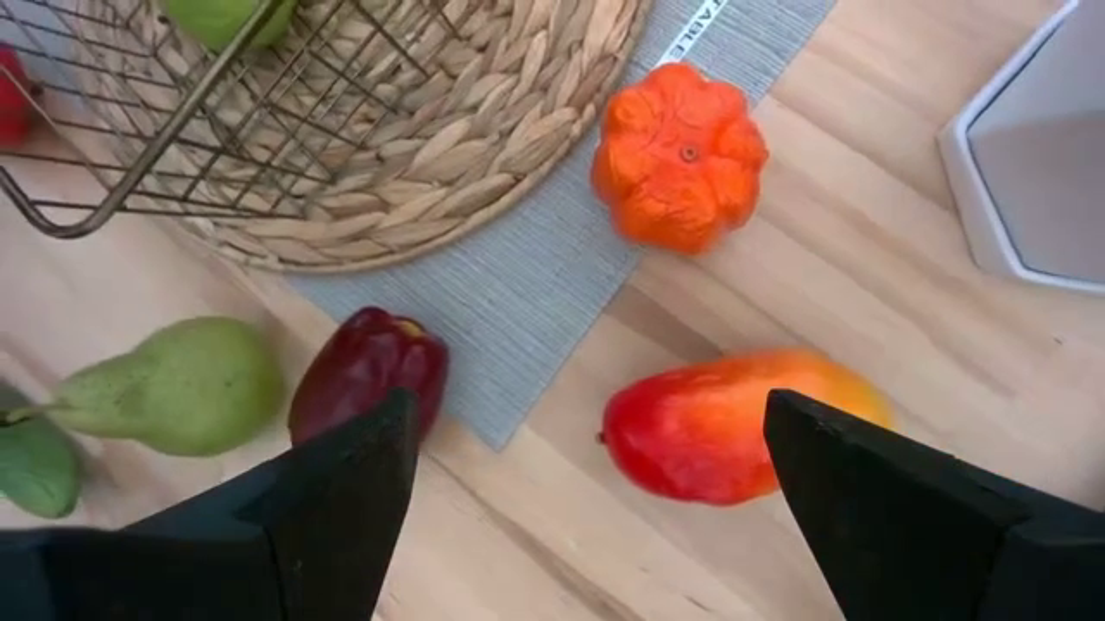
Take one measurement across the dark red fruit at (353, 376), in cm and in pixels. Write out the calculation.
Real size ≈ 6.7 cm
Opposite edges: (304, 376), (446, 376)
Size in pixels = 446 - 304 = 142 px
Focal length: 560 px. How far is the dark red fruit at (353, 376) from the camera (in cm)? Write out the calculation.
Distance = focal length × real size / size in pixels = 560 × 6.7 / 142 = 26.4 cm
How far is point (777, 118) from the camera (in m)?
0.28
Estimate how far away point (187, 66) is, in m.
0.33
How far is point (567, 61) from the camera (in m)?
0.28
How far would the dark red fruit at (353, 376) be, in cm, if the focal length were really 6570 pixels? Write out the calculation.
Distance = focal length × real size / size in pixels = 6570 × 6.7 / 142 = 310.0 cm
